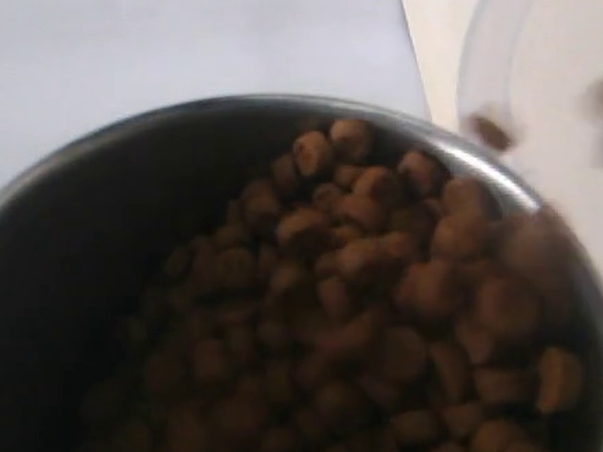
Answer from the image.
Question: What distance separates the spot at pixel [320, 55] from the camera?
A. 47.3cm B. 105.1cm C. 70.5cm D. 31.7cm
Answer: A

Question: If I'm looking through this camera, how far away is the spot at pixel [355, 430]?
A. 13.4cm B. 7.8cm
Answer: B

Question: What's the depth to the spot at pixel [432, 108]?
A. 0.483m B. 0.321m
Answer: A

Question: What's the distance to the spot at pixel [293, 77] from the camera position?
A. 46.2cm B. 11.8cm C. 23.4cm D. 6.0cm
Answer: A

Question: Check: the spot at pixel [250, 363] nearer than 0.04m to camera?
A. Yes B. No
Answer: B

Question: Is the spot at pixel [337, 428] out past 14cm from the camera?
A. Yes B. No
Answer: B

